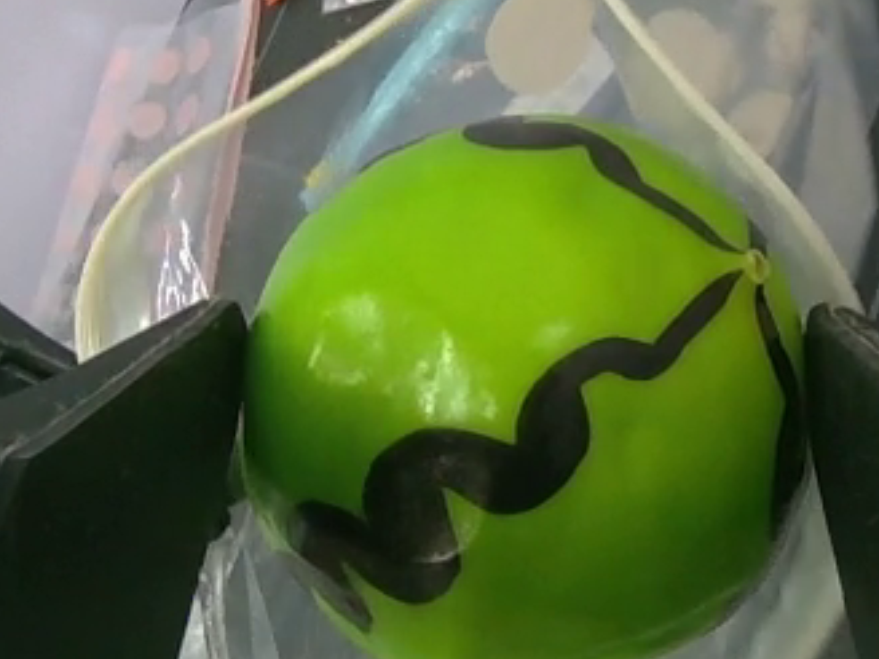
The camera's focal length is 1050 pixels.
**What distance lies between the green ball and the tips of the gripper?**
0.031 meters

